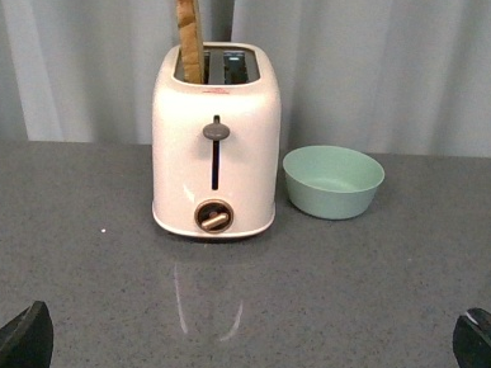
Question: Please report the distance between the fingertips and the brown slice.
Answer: 17.6in.

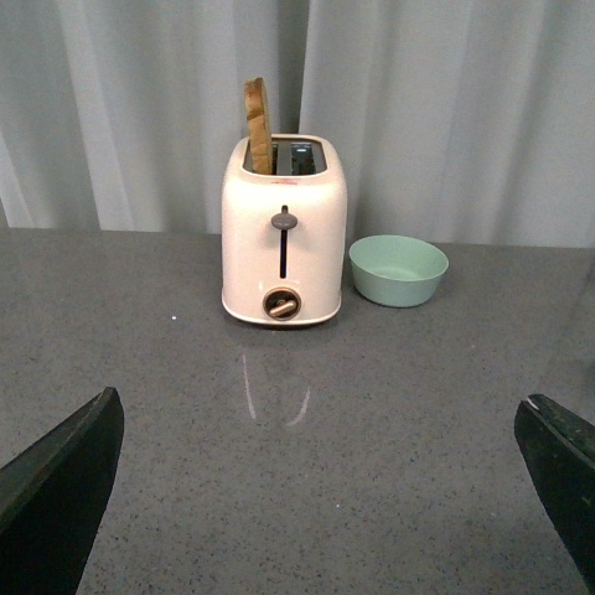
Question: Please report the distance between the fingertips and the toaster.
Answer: 14.4in.

